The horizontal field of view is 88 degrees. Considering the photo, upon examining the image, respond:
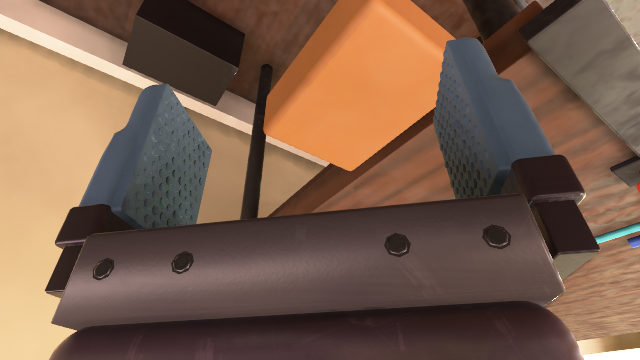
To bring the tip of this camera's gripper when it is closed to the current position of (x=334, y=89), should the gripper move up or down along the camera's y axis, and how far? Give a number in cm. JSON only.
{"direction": "up", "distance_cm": 3.7}

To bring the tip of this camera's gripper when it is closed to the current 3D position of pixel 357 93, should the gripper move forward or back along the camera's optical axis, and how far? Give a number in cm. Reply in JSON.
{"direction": "forward", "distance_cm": 11.9}

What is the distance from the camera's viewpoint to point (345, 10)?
21.9cm

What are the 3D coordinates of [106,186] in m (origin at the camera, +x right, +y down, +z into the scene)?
(-0.059, 0.002, 0.093)

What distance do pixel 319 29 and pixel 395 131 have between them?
0.101m

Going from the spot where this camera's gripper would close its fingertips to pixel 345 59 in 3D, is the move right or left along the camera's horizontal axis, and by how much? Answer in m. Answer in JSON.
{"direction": "right", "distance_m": 0.021}

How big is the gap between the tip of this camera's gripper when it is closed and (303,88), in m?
0.122

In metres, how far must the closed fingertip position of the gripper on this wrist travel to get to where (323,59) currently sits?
0.111

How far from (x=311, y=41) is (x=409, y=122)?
0.329 ft

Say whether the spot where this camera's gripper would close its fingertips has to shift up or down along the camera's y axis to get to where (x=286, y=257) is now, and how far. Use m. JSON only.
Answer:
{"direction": "down", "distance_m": 0.044}

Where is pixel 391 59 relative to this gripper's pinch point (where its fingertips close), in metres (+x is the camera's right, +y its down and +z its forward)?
(0.052, -0.052, 0.096)

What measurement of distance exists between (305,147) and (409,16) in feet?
0.433

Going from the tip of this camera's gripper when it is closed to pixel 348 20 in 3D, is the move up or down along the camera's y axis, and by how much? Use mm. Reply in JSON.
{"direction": "up", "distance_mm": 71}

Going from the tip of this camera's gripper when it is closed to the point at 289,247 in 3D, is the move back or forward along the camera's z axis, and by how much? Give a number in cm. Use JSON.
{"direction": "back", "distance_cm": 6.2}

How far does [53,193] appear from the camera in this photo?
85.7cm

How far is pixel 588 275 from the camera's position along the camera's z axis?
2.417 feet

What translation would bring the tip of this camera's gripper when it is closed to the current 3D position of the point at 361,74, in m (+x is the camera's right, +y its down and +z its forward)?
(0.033, -0.045, 0.106)

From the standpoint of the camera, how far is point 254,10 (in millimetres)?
1021

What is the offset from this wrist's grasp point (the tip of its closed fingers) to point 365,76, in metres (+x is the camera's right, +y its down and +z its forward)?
(0.036, -0.044, 0.107)

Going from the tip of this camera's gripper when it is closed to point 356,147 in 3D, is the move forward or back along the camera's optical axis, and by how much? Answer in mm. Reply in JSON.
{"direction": "forward", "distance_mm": 169}
